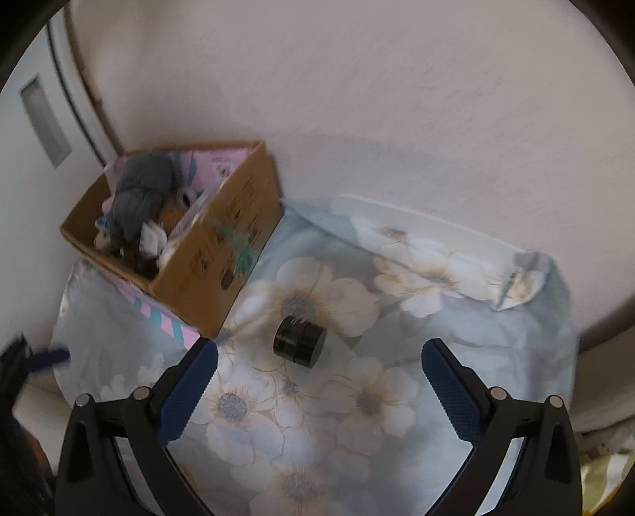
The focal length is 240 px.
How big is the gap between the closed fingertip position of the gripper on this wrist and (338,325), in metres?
0.071

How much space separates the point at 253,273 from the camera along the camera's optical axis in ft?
0.761

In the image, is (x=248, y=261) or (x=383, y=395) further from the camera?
(x=248, y=261)

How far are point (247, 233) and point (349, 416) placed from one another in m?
0.174

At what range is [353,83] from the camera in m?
0.158

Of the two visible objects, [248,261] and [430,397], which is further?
[248,261]

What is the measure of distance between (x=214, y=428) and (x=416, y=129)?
29.8 centimetres

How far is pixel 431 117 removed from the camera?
154 millimetres

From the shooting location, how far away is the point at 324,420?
0.155m

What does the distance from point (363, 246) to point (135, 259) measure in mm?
261

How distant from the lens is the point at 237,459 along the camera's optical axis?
0.138 m

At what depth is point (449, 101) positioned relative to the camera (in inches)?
5.33

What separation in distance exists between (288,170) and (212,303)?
0.159m

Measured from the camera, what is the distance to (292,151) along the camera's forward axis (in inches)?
9.22

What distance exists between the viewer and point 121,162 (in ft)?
0.938

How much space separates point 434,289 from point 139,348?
0.292 m

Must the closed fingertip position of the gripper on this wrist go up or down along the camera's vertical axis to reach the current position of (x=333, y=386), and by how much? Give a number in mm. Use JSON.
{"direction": "down", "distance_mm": 54}

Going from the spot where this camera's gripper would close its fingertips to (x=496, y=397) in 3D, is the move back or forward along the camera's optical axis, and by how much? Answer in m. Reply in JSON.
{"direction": "back", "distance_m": 0.074}

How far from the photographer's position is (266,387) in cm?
17.2

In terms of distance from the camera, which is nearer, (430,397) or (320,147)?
(430,397)

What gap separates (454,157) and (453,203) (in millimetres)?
49

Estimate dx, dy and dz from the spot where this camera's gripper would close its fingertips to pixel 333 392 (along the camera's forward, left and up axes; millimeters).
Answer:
(38, -13, -58)

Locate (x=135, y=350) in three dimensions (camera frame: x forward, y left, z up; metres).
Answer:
(0.191, 0.185, -0.086)

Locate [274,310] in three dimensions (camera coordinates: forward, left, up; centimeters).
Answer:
(20.7, 3.5, -3.8)

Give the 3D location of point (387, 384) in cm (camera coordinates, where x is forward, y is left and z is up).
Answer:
(16.5, -5.5, -8.9)
